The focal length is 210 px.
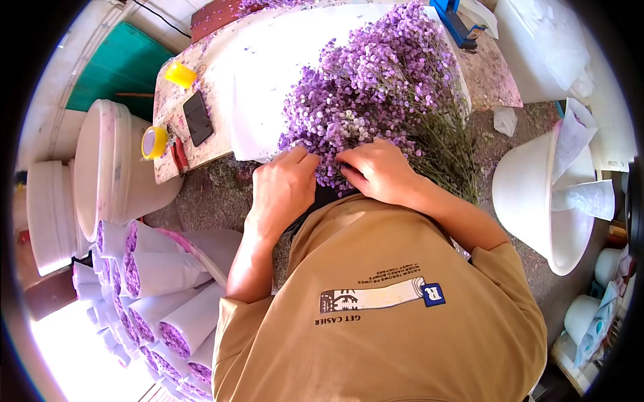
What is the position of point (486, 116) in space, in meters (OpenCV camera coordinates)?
(1.047, -0.616, 0.971)

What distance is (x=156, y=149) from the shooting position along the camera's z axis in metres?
0.45

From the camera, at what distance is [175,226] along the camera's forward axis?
1238 millimetres

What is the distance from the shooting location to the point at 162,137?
0.46 meters

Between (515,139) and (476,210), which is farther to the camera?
(515,139)

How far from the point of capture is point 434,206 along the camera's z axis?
0.29 meters

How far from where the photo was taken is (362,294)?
216mm

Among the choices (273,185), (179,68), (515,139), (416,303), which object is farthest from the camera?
(515,139)

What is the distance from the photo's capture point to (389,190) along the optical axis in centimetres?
29.2

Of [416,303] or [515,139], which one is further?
[515,139]

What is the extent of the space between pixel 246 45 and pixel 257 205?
50.0 cm

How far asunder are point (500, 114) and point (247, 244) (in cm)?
154.1

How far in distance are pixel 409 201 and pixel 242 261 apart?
0.915 ft

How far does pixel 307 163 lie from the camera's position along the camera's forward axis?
0.926 ft

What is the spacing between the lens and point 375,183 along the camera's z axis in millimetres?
291

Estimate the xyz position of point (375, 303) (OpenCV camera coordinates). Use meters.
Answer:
(0.050, 0.102, 0.202)

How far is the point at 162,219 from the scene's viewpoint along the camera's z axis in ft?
4.25

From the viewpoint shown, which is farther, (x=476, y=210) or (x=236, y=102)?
(x=236, y=102)

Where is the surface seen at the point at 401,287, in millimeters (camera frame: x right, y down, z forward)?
(81, 88, 209)

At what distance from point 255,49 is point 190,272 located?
2.138 ft

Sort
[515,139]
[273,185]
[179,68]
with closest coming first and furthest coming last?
[273,185] → [179,68] → [515,139]

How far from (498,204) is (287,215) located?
1128 millimetres

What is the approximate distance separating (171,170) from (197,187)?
80.5cm
